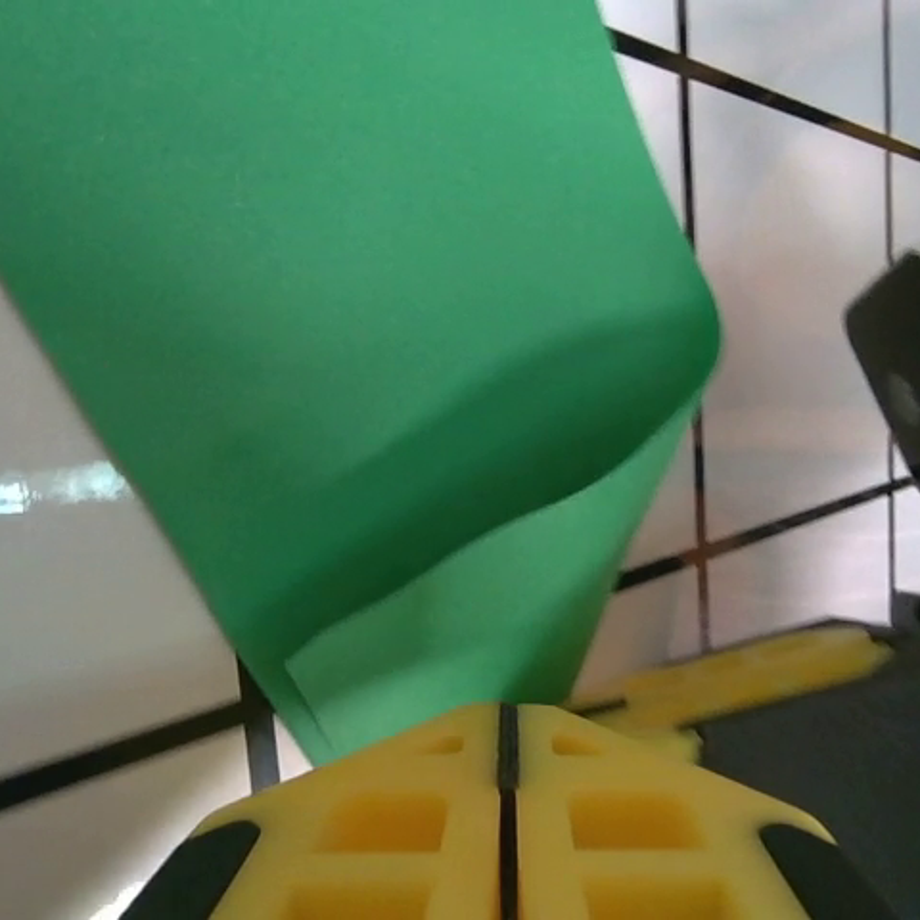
Tell me how much farther the gripper must advance to line up with the paper @ column 368, row 345. Report lengths in centimetres. Answer: 3.3 centimeters
Is my end effector aligned on the paper @ column 368, row 345 inside 2 centimeters? Reply YES or NO. Answer: NO
